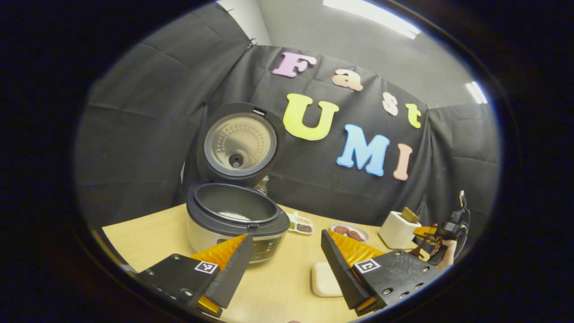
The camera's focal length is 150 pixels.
Seen from the camera, the rice cooker located at 237,220 lies at a depth of 0.213 m.
Seen from the camera, point 371,168 lies at a depth of 0.864 m.
Seen from the camera, point 298,169 lies at a depth of 0.864 m.
Seen from the camera, point 346,110 lies at a depth of 0.883 m.
Seen from the camera, point 199,221 lies at a depth of 0.174 m.
Seen from the camera, point 251,186 lies at a depth of 0.456 m.
The camera depth at point 301,173 is 0.865 m.
From the lens, point 306,246 is about 0.396 m away.
